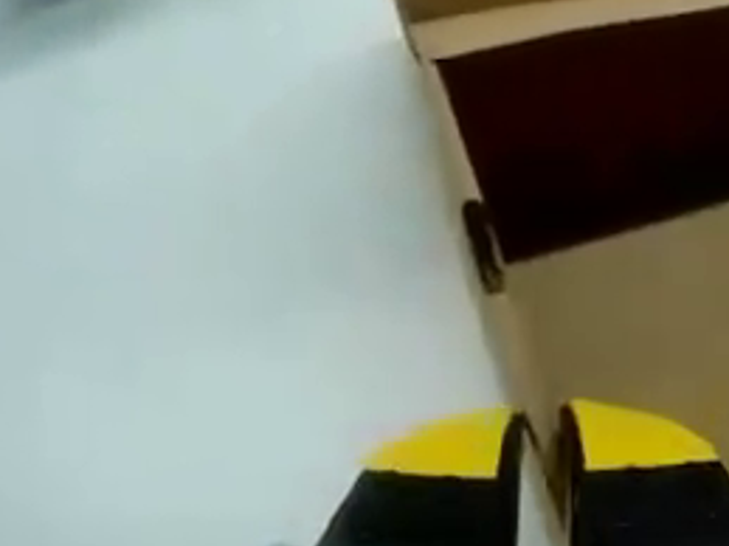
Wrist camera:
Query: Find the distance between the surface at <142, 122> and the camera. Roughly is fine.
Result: 35 centimetres
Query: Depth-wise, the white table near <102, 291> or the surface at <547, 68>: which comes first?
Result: The surface at <547, 68>
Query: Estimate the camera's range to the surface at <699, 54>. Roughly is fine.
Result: 18 centimetres
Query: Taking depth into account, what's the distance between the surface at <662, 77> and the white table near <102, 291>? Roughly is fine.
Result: 27 centimetres
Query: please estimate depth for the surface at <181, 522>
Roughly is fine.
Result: 21 centimetres
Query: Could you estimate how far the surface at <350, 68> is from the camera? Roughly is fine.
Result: 34 centimetres
